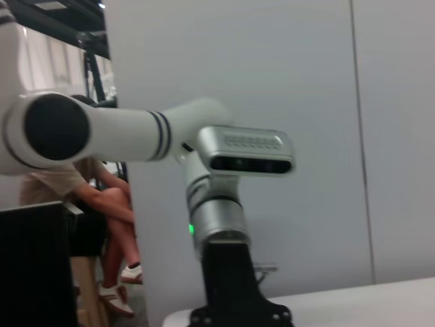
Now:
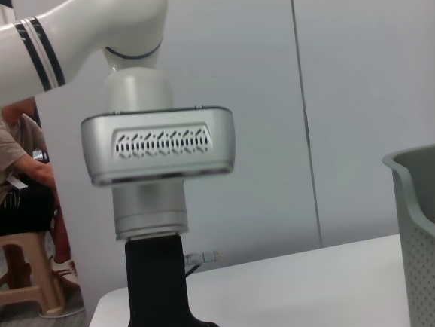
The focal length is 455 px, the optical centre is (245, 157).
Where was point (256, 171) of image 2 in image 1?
[314, 207]
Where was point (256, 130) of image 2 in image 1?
[315, 169]
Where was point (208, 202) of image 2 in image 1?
[267, 233]
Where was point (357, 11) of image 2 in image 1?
[415, 64]
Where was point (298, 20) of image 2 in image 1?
[359, 71]
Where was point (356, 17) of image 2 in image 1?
[414, 69]
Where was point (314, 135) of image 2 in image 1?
[370, 175]
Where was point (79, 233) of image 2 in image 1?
[149, 256]
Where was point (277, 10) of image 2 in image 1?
[340, 62]
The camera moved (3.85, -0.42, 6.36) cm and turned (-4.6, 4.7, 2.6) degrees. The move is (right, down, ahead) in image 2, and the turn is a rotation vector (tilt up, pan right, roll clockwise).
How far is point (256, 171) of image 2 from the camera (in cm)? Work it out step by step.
Same point in image 1: (314, 207)
Lens distortion: small
Corrected for the turn = (314, 207) rotated by (4.6, -4.7, -2.6) degrees = (277, 168)
Shift in x = 277 - 256 = 21 px
Pixels from centre = 277 - 245 = 32 px
Depth = (focal length * move right - pixels from centre * move ahead) / shift = (455 * 3.85 - 32 * 6.36) / 21 = (1751.75 - 203.52) / 21 = 1548.23 / 21 = 73.7 cm
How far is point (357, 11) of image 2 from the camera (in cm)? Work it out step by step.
Same point in image 1: (415, 64)
Lens distortion: small
Corrected for the turn = (415, 64) rotated by (4.6, -4.7, -2.6) degrees = (371, 21)
Shift in x = 371 - 357 = 14 px
Pixels from centre = 371 - 245 = 126 px
Depth = (focal length * move right - pixels from centre * move ahead) / shift = (455 * 3.85 - 126 * 6.36) / 14 = (1751.75 - 801.36) / 14 = 950.39 / 14 = 67.9 cm
